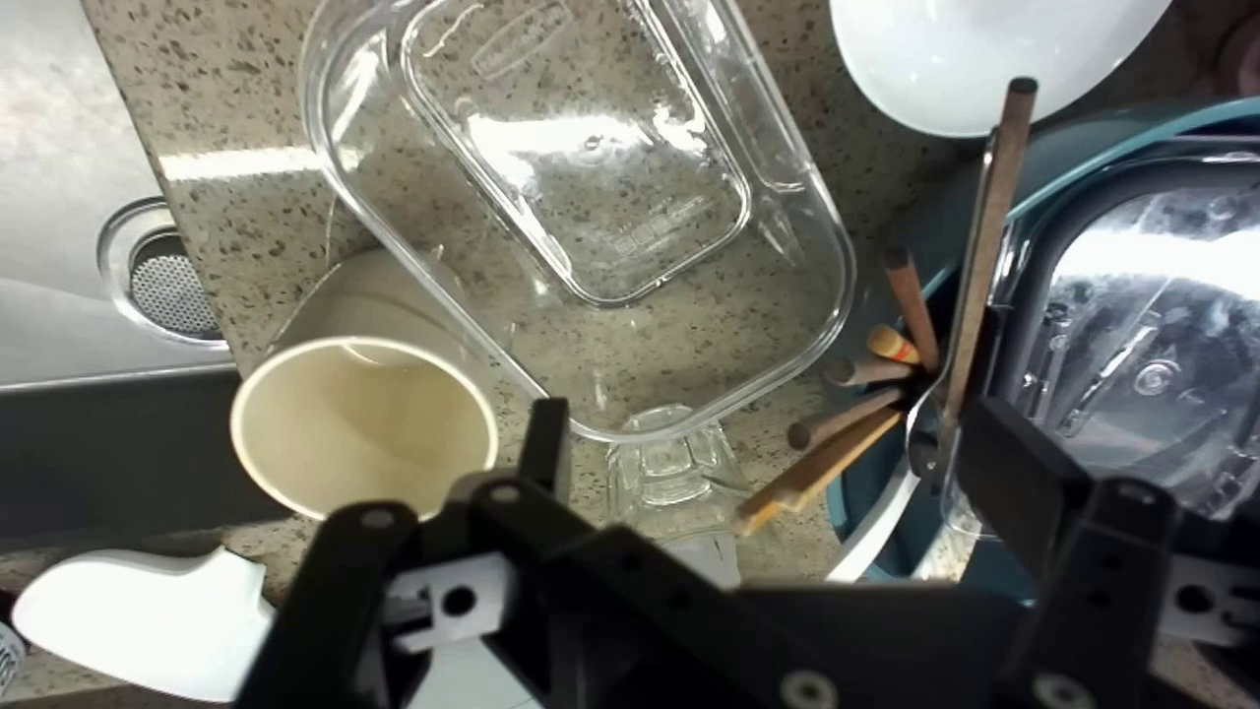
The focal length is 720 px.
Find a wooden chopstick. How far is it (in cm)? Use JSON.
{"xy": [899, 264], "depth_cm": 19.2}
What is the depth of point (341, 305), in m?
0.253
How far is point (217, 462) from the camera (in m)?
0.451
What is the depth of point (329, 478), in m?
0.286
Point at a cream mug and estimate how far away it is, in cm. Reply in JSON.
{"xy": [360, 407], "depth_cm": 32.1}
